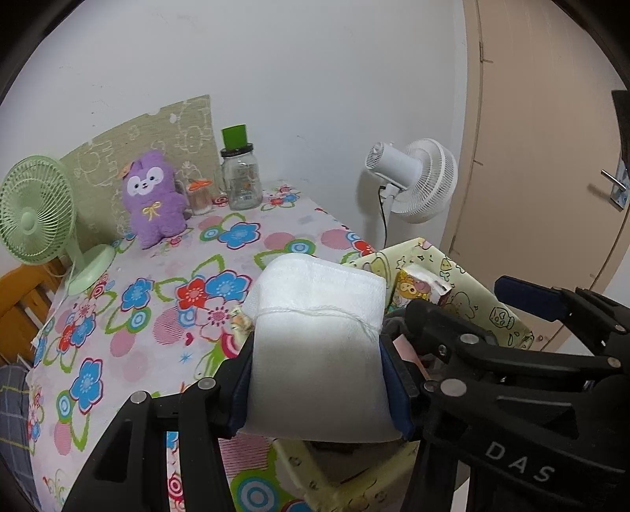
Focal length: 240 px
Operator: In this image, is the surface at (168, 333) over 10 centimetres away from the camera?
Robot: Yes.
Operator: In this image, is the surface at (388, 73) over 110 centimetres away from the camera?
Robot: No.
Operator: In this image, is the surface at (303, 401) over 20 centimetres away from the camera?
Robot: No.
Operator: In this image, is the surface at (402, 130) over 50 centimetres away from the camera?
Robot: Yes.
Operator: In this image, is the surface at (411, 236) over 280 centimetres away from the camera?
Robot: No.
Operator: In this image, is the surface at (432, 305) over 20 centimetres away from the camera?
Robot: No.
